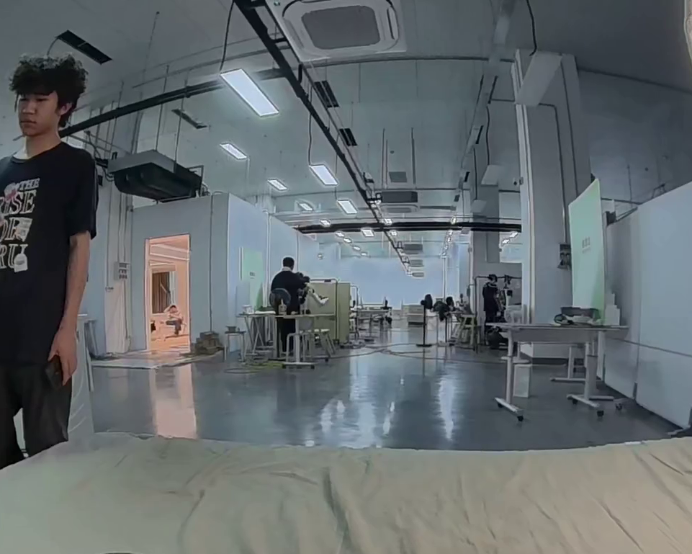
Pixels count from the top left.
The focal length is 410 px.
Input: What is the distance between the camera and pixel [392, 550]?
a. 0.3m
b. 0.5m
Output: b
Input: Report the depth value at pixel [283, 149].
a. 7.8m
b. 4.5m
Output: a
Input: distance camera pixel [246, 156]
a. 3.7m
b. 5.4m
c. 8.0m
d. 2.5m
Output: c
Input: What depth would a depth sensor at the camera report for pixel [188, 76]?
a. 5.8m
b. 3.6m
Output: a
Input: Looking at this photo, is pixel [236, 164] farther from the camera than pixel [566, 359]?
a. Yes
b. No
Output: a
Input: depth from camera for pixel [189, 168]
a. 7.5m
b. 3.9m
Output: a
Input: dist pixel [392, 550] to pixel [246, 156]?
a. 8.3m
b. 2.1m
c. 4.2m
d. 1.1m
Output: a
